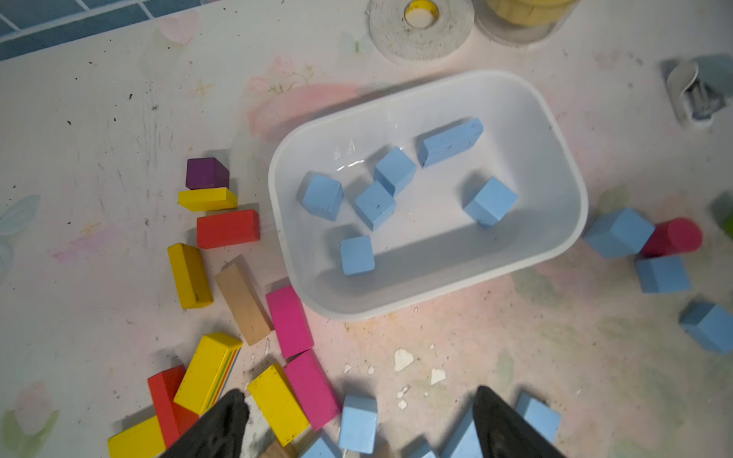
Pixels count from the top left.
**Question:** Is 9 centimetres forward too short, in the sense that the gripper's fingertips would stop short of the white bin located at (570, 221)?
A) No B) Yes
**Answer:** B

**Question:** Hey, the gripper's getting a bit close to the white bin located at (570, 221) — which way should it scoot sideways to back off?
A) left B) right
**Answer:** A

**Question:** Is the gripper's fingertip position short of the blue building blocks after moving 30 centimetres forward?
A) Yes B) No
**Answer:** B

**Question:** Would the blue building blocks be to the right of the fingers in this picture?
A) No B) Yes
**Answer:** B

